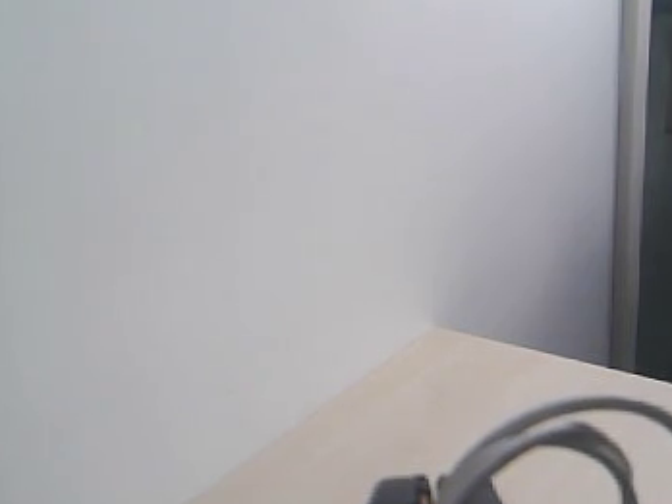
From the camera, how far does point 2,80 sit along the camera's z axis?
63.0 cm

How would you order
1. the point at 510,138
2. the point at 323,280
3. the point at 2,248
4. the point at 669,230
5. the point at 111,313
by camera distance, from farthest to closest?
the point at 669,230 > the point at 510,138 > the point at 323,280 > the point at 111,313 > the point at 2,248

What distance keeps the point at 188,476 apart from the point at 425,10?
0.516 meters

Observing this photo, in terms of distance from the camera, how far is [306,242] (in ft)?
2.945

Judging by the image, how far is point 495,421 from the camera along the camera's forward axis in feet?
3.000

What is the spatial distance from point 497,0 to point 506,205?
25.7 cm

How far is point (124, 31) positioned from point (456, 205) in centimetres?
51.0

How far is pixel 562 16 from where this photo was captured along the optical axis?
1.225 meters

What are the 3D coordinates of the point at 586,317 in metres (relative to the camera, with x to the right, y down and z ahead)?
(0.400, 0.105, 1.491)

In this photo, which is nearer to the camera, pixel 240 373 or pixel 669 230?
pixel 240 373

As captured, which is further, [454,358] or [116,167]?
[454,358]

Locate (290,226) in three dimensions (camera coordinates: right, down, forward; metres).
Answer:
(-0.041, -0.023, 0.876)

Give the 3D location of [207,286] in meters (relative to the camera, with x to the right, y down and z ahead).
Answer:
(-0.107, 0.029, 0.807)

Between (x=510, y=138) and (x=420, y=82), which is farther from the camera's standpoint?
(x=510, y=138)

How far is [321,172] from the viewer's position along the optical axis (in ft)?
2.942

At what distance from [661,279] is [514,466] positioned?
2.272 metres

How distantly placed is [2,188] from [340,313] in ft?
1.317

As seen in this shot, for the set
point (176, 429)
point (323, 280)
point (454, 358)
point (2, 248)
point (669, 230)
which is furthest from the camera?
point (669, 230)

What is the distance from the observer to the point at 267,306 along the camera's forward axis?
2.858 ft

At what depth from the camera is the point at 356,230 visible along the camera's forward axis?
3.141 feet

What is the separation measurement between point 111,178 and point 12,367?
0.488 ft

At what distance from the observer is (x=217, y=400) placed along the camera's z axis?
0.842 meters

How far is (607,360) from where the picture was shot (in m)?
1.597
